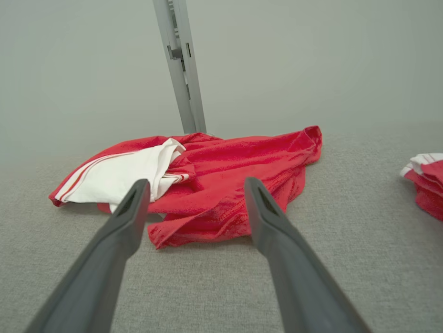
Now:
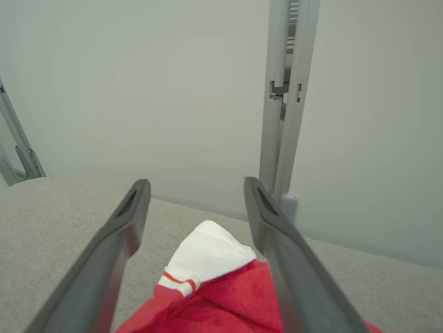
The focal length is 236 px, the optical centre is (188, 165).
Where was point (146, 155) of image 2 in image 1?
[87, 135]
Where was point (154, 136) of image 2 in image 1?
[90, 115]
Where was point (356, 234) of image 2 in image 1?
hidden
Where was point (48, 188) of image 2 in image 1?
[4, 165]
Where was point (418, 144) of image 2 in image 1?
[273, 68]
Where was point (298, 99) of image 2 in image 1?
[189, 55]
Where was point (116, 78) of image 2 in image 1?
[42, 70]
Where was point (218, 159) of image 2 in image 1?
[148, 120]
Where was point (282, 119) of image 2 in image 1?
[184, 71]
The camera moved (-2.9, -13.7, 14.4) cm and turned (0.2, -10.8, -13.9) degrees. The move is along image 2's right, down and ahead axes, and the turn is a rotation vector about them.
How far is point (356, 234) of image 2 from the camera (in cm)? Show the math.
Same point in image 1: hidden, so can't triangulate
Depth ≈ 54.8 cm
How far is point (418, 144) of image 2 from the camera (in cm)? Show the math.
Same point in image 1: (273, 68)
Lens distortion: too large to triangulate
Depth ≈ 41.0 cm
